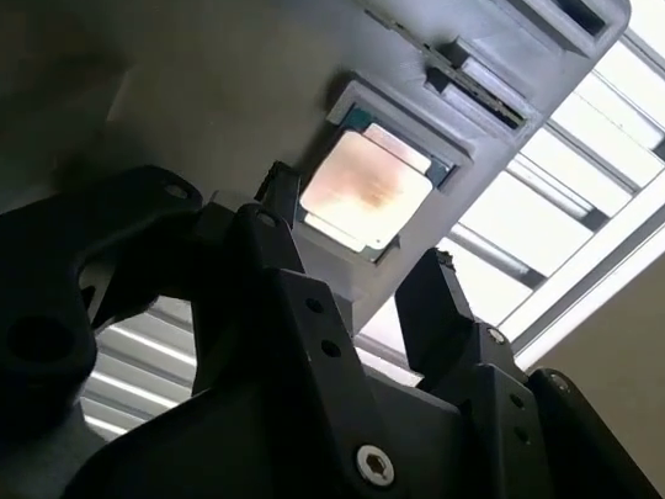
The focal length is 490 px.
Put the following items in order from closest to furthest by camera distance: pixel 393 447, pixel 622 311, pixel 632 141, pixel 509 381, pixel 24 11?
pixel 393 447, pixel 509 381, pixel 24 11, pixel 632 141, pixel 622 311

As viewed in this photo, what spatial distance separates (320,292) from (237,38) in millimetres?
122

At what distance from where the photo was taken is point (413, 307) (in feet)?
0.475

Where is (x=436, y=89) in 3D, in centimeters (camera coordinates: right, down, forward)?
(3.9, -6.0, 18.1)

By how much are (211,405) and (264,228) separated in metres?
0.046

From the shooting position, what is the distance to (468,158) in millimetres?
187

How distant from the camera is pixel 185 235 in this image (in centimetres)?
10.1

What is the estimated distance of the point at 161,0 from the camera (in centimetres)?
16.7

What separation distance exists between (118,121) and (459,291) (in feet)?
0.474

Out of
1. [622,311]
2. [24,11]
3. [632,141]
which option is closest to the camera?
[24,11]

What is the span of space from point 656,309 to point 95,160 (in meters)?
0.461

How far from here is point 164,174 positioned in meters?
0.109

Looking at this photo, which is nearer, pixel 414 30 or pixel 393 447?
pixel 393 447

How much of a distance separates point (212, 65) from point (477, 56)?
9.7 cm

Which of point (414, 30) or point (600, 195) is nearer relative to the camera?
point (414, 30)

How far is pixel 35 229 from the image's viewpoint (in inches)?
3.05

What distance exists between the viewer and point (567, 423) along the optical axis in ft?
0.322

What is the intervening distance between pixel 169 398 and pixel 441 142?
0.211m

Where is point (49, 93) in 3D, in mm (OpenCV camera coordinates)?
(-81, -45, 140)

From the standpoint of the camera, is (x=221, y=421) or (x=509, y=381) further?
(x=509, y=381)

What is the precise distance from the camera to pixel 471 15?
0.168m

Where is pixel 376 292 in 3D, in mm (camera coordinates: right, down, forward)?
(21, 21, 233)

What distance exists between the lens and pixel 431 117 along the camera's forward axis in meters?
0.188
